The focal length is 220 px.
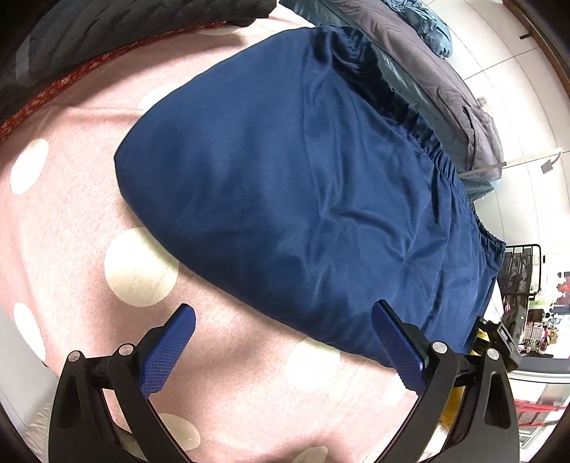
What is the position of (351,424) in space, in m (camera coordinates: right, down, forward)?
(0.102, 0.280, 0.237)

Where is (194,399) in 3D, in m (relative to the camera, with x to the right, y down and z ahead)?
(-0.093, 0.165, 0.171)

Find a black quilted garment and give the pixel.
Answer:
[88,32]

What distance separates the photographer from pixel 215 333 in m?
0.187

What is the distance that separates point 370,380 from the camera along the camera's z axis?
25.3 cm

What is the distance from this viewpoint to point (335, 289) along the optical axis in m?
0.152

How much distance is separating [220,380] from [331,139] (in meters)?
0.245

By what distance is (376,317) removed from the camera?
0.328 ft

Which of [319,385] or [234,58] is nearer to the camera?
[234,58]

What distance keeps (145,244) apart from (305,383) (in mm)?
224

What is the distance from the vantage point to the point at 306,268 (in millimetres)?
143

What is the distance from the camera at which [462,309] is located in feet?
0.713

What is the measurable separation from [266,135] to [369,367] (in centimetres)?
30.2

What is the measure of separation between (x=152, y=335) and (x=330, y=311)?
0.401 feet

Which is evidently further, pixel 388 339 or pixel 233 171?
pixel 233 171

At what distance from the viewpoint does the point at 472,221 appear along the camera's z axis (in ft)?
0.815

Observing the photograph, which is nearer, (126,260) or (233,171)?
(233,171)

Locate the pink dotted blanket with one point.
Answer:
[88, 200]

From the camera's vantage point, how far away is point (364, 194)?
16.8 centimetres
